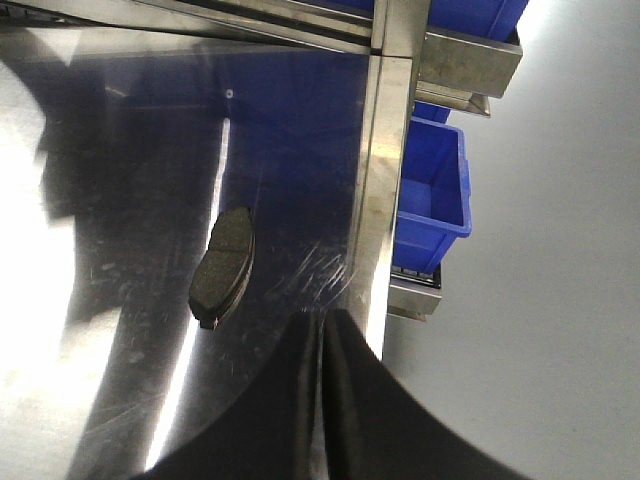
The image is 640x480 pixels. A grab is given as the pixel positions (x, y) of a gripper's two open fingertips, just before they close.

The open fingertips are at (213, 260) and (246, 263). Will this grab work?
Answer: No

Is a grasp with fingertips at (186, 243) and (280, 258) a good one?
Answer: Yes

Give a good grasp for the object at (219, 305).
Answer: [[193, 257], [266, 266]]

